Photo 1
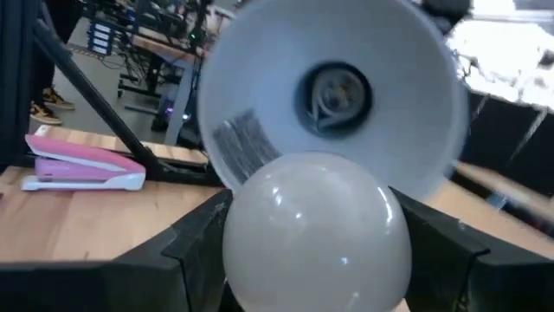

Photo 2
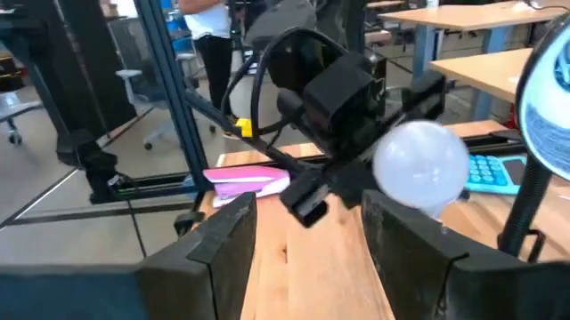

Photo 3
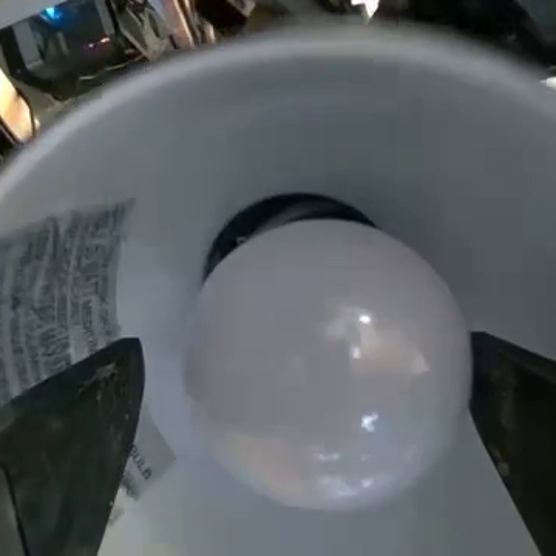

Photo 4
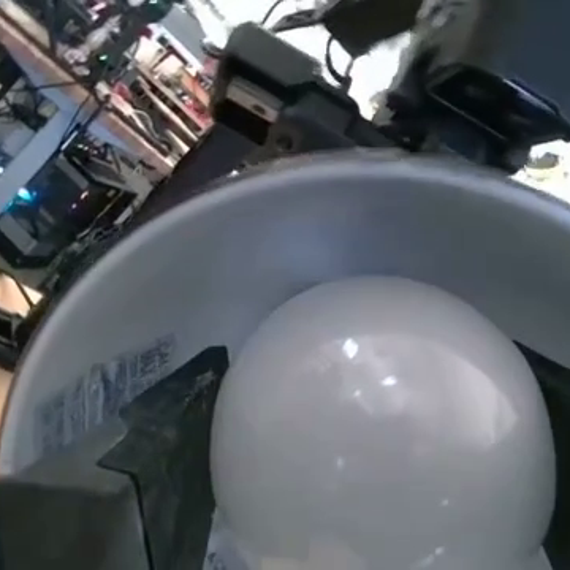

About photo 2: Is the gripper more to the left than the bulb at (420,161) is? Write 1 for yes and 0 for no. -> 1
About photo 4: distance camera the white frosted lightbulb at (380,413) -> The camera sees the white frosted lightbulb at (380,413) at a depth of 3 inches.
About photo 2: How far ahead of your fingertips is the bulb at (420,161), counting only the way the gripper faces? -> Ignoring sideways offset, the bulb at (420,161) is ahead of the fingertips along the gripper's pointing direction by 3 inches.
